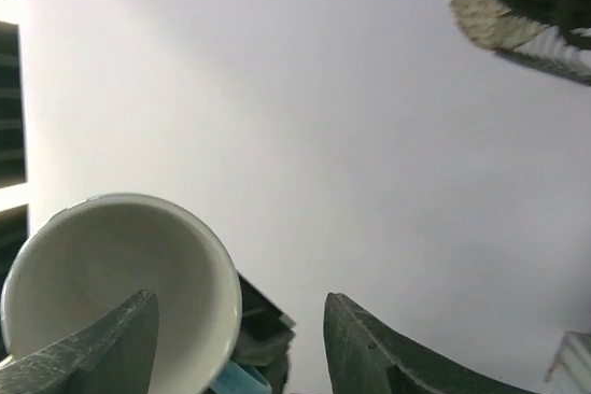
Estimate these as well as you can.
Tool tip moves 60 millimetres along its heading. Still short of the mug afterwards? (yes/no)

no

Does reaching the mug mean moving the hand left or right?

left

